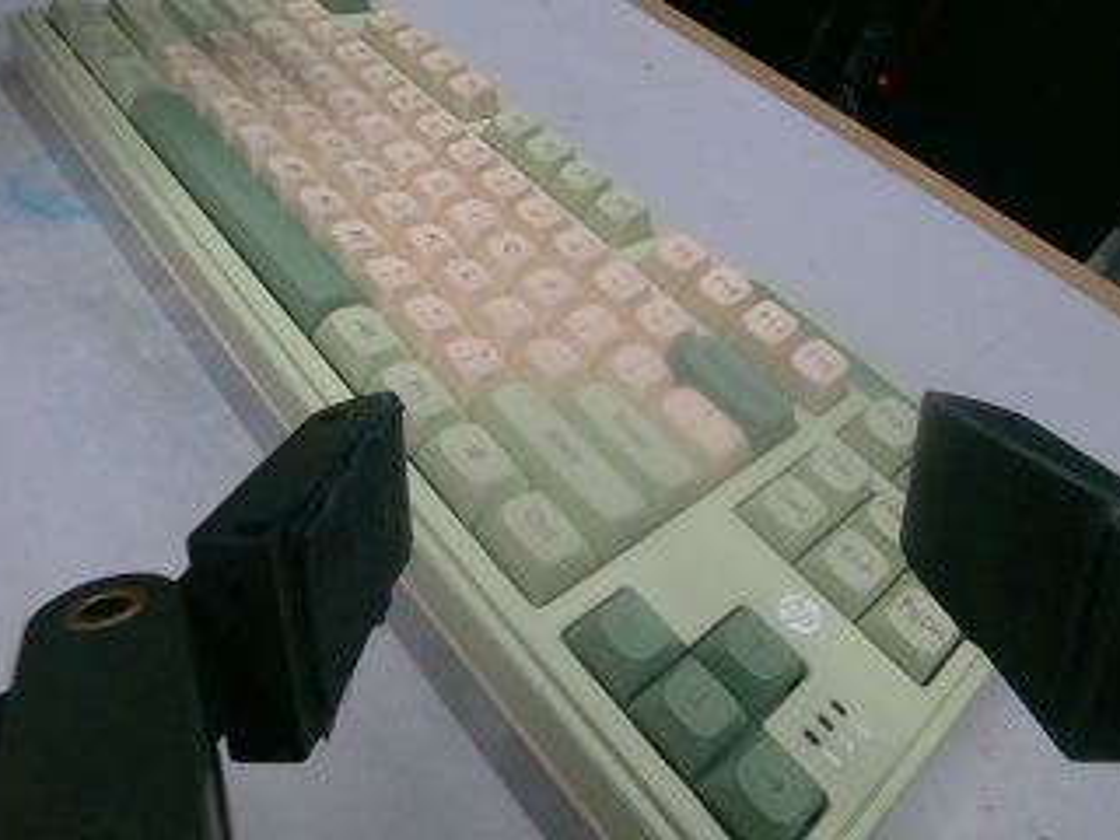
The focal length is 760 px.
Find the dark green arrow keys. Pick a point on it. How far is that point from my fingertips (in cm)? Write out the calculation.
Where the fingertips would meet: at (657, 464), depth ~ 11.2 cm
Dark green arrow keys: at (694, 691), depth ~ 14.6 cm
Forward = object depth - fingertip depth = 14.6 - 11.2 = 3.4 cm
Right of the fingertips ~ 1.0 cm
Down from the fingertips ~ 4.6 cm
Total distance = sqrt(forward**2 + right**2 + down**2) = sqrt(3.4**2 + 1.0**2 + 4.6**2) = 5.8 cm
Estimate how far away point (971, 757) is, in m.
0.187
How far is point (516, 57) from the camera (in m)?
0.415
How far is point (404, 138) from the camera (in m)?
0.260
